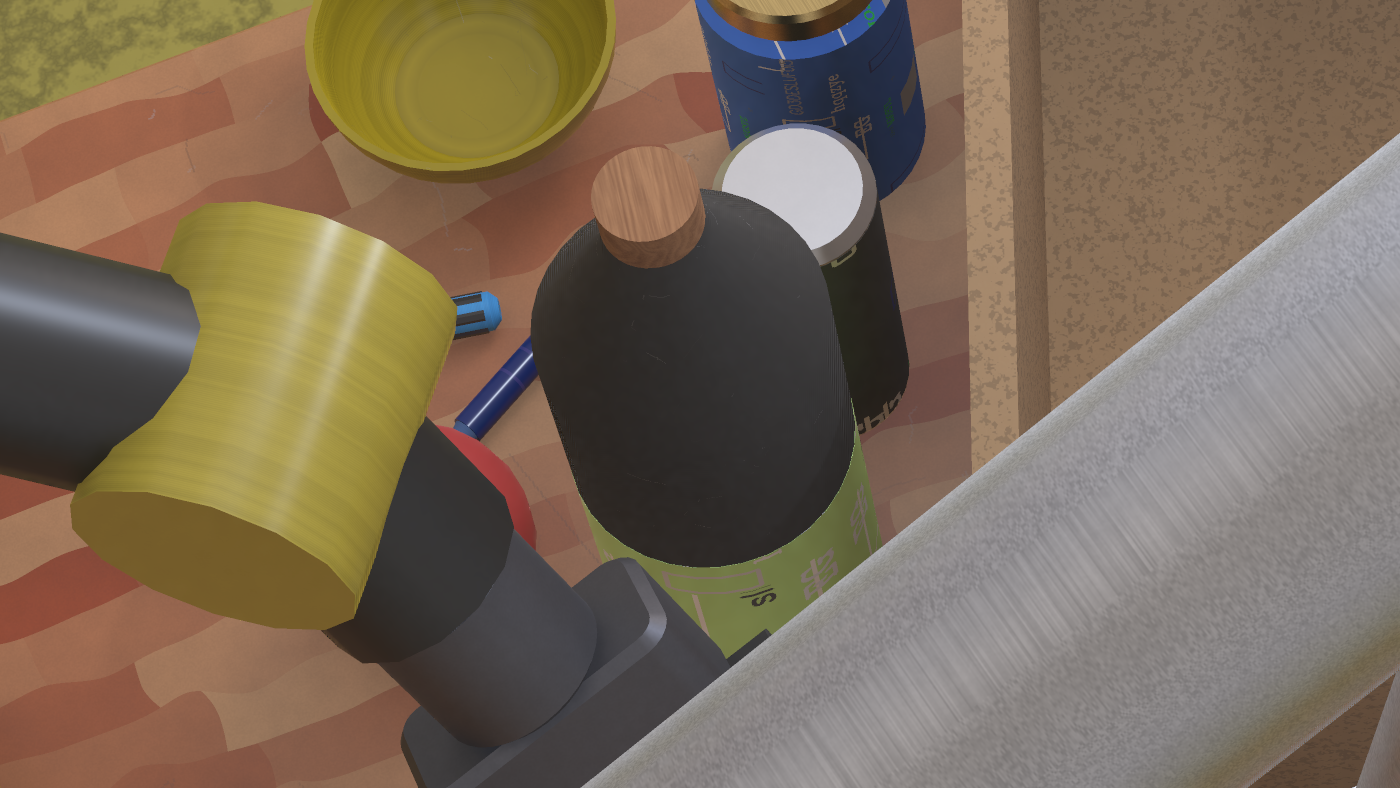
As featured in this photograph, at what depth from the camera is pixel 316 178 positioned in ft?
5.664

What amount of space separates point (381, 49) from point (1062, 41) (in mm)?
241

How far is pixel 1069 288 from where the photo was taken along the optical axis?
1668mm

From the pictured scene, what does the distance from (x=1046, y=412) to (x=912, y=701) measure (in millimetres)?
687

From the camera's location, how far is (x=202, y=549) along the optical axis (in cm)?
125.0

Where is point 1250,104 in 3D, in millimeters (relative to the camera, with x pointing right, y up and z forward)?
(190, 100, 1691)

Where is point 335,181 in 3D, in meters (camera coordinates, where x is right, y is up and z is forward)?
(-0.129, 0.075, 1.725)

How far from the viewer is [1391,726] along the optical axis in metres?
1.183

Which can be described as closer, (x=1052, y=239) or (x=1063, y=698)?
(x=1063, y=698)

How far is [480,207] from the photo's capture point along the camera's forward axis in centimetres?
171.3

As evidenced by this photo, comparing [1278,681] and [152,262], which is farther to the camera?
[152,262]

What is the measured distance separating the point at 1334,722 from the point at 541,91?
1.333ft

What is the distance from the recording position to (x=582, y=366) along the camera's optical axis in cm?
139.7

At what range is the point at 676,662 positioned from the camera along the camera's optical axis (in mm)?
1331

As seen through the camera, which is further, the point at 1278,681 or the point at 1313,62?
the point at 1313,62

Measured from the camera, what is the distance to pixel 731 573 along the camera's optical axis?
1476mm

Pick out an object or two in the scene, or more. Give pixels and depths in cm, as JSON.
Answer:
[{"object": "bottle", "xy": [704, 398], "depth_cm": 139.0}]

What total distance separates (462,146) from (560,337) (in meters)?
0.327
